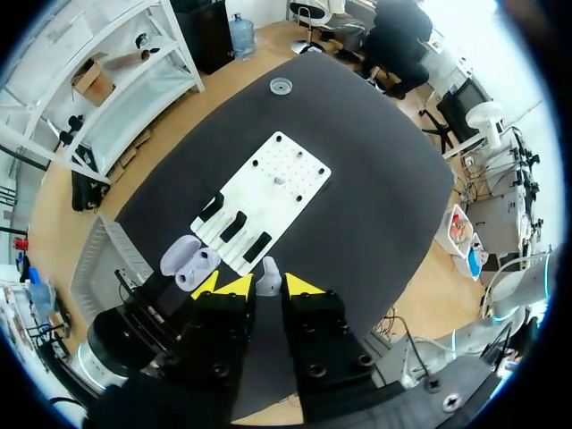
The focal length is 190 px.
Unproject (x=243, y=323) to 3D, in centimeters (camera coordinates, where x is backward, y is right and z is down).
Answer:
(-6.9, -1.3, 4.9)

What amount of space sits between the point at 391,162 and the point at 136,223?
676mm

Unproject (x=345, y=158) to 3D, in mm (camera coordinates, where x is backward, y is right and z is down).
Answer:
(-416, 166, -118)

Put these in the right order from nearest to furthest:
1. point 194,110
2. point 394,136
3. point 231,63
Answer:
point 394,136
point 194,110
point 231,63

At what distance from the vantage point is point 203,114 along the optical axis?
4.050 ft

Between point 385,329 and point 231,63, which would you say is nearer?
point 385,329

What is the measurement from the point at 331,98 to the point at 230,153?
1.036 ft

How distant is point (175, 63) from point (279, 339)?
1988 mm

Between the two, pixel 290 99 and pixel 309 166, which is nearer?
pixel 309 166

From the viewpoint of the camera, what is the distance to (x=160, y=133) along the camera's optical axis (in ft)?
3.968

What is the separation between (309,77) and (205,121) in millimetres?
331

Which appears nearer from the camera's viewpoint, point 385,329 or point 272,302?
point 272,302

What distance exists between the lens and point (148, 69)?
1.044 metres

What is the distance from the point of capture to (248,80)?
1.290 metres

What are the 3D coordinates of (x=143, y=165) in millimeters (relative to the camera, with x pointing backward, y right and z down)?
(-1166, -1005, -327)

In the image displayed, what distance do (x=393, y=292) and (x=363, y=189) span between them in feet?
0.882

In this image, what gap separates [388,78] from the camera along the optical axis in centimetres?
134.8

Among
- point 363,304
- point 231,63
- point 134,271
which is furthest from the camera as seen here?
point 231,63

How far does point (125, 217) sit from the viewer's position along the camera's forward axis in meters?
0.384

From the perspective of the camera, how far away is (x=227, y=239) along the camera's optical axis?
353 mm

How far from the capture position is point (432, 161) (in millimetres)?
427

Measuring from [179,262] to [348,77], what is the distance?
2.131 ft

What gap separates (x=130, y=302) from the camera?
0.144 meters
